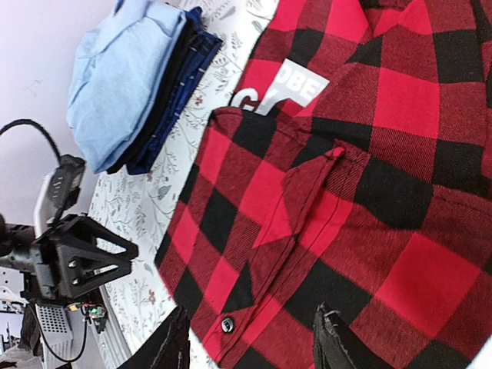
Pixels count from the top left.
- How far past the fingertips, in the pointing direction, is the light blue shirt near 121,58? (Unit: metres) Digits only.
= 0.251
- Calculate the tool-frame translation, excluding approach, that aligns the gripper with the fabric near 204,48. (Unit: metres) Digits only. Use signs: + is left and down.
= 0.052, -0.113
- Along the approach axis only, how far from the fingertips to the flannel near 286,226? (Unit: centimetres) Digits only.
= 6.5
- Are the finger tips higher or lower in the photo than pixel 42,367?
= higher
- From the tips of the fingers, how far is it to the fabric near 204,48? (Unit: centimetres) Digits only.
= 29.3
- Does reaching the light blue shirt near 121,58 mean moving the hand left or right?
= left
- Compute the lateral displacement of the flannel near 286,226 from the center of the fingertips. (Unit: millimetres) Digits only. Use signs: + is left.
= -22
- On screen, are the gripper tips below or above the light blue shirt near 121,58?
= below
